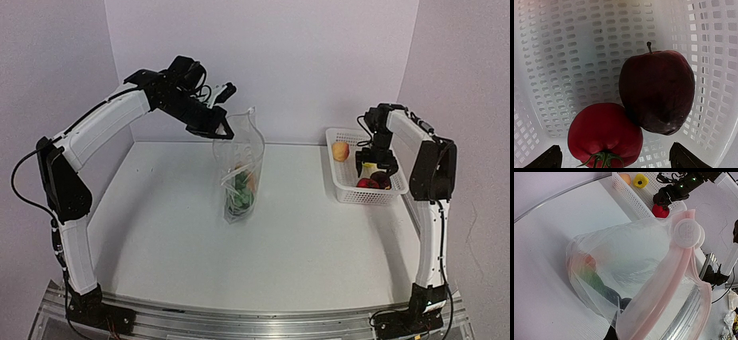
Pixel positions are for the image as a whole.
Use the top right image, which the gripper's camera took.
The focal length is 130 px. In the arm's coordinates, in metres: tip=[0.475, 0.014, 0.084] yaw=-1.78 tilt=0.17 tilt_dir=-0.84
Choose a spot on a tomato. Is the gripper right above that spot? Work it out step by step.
Tomato: pixel (605, 135)
Going straight down, the gripper lands at: (614, 145)
Offset right in the image ≈ -0.007 m
Offset up in the image ≈ 0.010 m
Image right, in the arm's axes = (cos(yaw), sin(yaw)) = (cos(-1.78), sin(-1.78)) = (-0.208, -0.978)
Image up, in the arm's axes = (-sin(yaw), cos(yaw)) = (0.978, -0.208)
Move = offset right × image right + offset up × image up = -0.007 × (-0.208, -0.978) + 0.010 × (0.978, -0.208) = (0.011, 0.005) m
New position = tip + move = (0.475, 0.014) + (0.011, 0.005) = (0.486, 0.019) m
Length of the move = √(0.011² + 0.005²) = 0.012 m
Lined up (within 0.02 m)? 0.012 < 0.02, so yes
